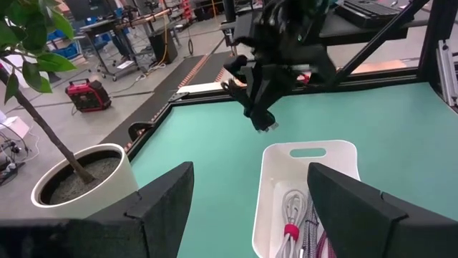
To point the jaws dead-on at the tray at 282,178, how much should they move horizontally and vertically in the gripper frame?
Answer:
0.079m to the right and 0.161m down
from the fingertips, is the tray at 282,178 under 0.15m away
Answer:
no
